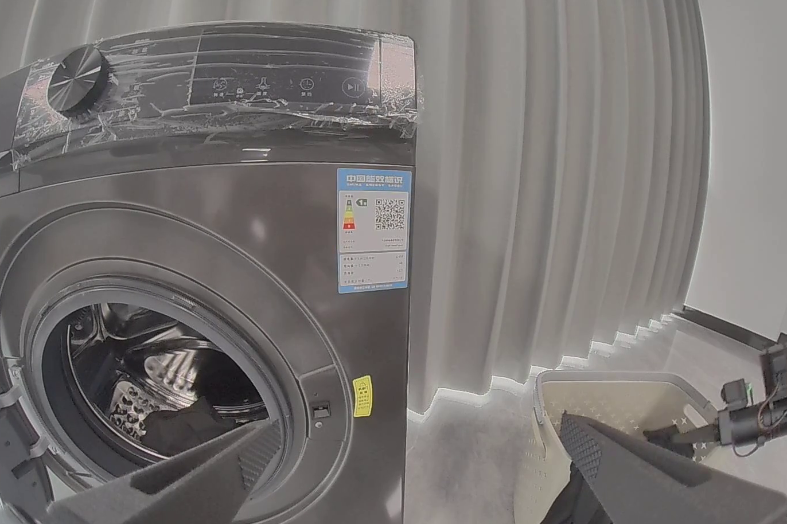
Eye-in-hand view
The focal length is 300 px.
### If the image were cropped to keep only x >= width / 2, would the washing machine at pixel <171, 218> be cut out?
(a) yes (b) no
(a) yes

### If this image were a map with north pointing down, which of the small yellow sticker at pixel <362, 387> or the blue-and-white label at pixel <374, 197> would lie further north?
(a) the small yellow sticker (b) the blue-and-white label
(a) the small yellow sticker

